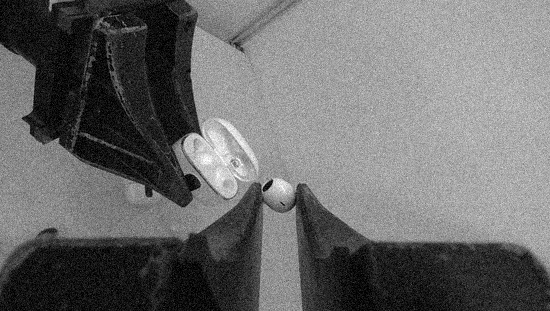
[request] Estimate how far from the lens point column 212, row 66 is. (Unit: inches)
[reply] 29 inches
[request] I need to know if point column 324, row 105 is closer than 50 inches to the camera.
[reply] yes
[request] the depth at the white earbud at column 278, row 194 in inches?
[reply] 5 inches
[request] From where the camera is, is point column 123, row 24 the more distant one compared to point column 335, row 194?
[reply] no
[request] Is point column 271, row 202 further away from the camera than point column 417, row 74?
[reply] no
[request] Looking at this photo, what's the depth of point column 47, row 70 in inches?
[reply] 6 inches
